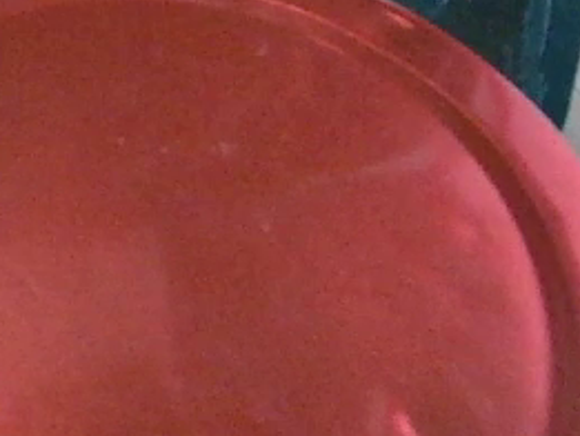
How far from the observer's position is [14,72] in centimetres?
6.0

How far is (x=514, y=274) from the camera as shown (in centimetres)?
5.9

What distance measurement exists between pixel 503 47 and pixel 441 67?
16mm

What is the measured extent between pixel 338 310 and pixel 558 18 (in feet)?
0.124

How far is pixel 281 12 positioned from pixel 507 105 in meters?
0.018

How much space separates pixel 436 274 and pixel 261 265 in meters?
0.011

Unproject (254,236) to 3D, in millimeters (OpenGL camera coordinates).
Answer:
(-2, -1, -57)

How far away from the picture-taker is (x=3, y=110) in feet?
0.192

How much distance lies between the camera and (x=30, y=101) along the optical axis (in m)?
0.059

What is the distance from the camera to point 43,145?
5.8 cm

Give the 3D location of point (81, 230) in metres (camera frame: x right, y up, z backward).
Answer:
(-0.013, -0.001, -0.055)

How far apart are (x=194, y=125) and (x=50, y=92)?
0.42 inches

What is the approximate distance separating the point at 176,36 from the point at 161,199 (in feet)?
0.046

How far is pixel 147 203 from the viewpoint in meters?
0.057

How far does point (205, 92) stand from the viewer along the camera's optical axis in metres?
0.062

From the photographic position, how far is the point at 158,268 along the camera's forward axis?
0.055 metres

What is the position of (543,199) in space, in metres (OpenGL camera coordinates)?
(0.016, 0.001, -0.062)

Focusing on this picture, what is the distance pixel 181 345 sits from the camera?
0.174 ft
